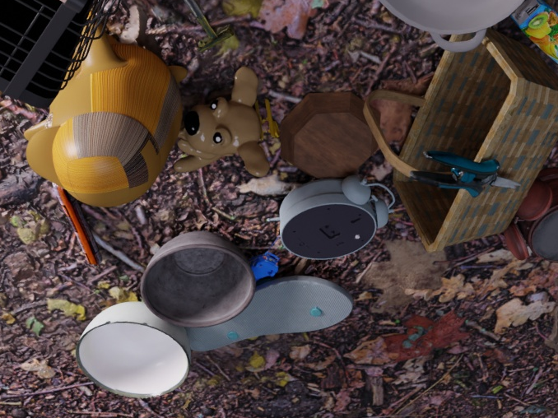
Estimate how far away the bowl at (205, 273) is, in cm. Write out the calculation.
Edge pixels: (140, 282), (255, 282)
Actual size: about 15.1 cm
Apparent size = 255 - 140 = 115 px
Focal length: about 760 px
Depth = focal length * actual size / apparent size = 760 * 15.1 / 115 = 99.8 cm
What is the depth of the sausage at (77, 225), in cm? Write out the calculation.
Edge pixels: (60, 186), (98, 264)
Actual size: about 10.9 cm
Apparent size = sqrt((98 - 60)^2 + (264 - 186)^2) = 87 px
Depth = focal length * actual size / apparent size = 760 * 10.9 / 87 = 95.2 cm
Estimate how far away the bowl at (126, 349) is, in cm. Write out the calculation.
Edge pixels: (76, 351), (190, 351)
Actual size: about 15.6 cm
Apparent size = 190 - 76 = 114 px
Depth = focal length * actual size / apparent size = 760 * 15.6 / 114 = 104.0 cm
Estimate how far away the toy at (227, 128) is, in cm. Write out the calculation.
Edge pixels: (248, 67), (248, 172)
Actual size: about 12.2 cm
Apparent size = 172 - 67 = 105 px
Depth = focal length * actual size / apparent size = 760 * 12.2 / 105 = 88.3 cm
